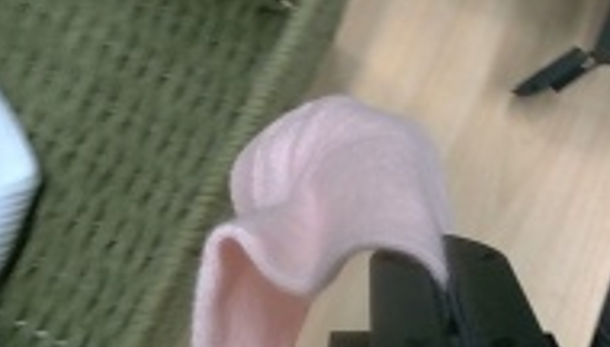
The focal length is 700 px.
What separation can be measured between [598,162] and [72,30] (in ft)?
0.90

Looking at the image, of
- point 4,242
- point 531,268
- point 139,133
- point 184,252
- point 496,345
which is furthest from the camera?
point 531,268

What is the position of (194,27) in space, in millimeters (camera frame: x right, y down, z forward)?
(-51, -68, 344)

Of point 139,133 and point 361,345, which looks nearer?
point 361,345

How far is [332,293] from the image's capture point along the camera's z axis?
12.69 inches

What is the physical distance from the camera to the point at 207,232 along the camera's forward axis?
202 mm

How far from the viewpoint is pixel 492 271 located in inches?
3.94

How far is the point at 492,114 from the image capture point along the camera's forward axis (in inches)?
14.46

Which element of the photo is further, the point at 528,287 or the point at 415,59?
the point at 415,59

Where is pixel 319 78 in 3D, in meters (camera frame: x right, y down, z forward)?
(0.008, -0.046, 0.354)

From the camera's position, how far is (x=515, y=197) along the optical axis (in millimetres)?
356

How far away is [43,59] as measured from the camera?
32.7 centimetres

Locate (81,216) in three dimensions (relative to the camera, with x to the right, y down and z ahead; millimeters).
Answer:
(-95, 19, 309)

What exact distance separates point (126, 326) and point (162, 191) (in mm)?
61

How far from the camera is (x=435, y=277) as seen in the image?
4.02 inches

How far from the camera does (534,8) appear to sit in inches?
15.41

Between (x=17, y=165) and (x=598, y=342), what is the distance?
38.6 cm

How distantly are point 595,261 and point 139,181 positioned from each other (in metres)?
0.23

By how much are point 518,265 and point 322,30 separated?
0.509 ft

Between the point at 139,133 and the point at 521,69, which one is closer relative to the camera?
the point at 139,133

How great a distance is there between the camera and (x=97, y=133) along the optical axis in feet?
1.05

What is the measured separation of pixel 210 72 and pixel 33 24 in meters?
0.08

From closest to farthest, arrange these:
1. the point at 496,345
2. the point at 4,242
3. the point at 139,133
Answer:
1. the point at 496,345
2. the point at 4,242
3. the point at 139,133
